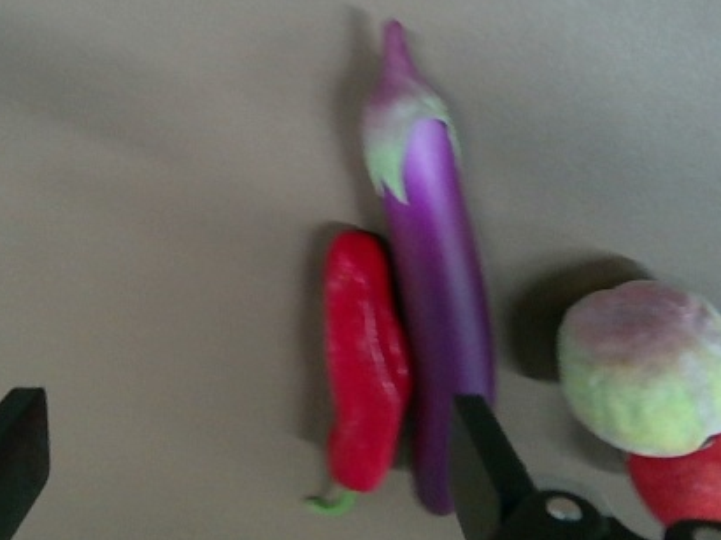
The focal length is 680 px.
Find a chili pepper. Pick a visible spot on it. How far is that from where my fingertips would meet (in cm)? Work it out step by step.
Where the fingertips would meet: at (248, 432), depth: about 16.4 cm
Chili pepper: at (365, 344), depth: about 31.3 cm
Forward = object depth - fingertip depth = 31.3 - 16.4 = 14.9 cm
Right of the fingertips: about 4.4 cm
Down from the fingertips: about 1.5 cm
Distance = sqrt(forward^2 + right^2 + down^2) = sqrt(14.9^2 + 4.4^2 + 1.5^2) = 15.6 cm
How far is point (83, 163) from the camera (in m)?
0.315
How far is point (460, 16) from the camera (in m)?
0.293
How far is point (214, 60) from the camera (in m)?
0.299
